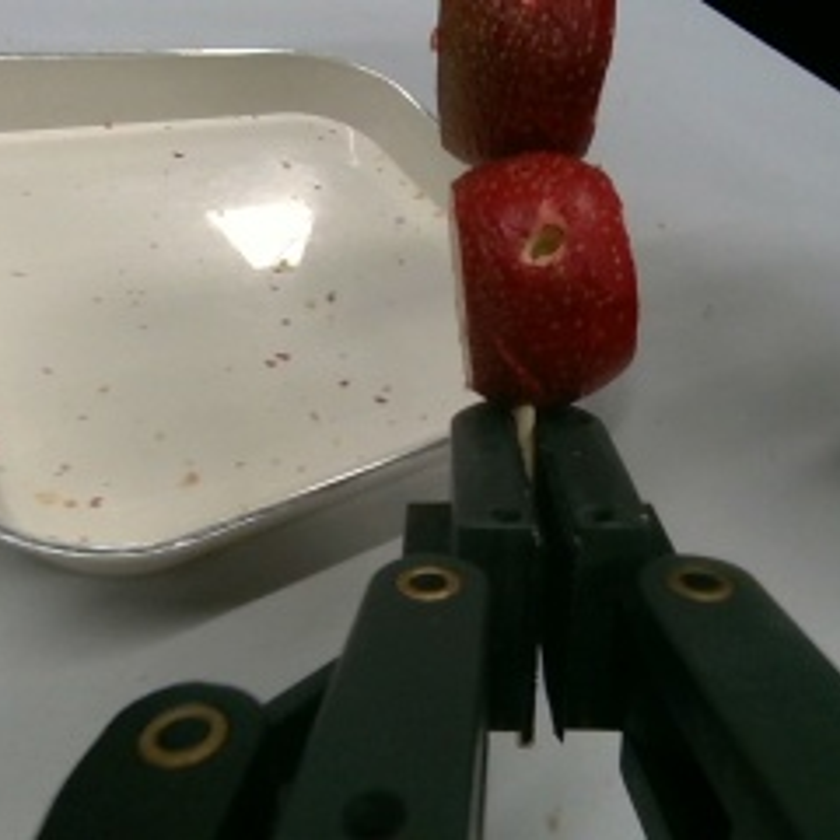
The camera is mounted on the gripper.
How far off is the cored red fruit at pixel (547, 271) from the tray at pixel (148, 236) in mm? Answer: 129 mm.
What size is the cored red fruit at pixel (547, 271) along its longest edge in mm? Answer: 30 mm.
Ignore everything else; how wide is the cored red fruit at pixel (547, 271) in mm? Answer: 21 mm.
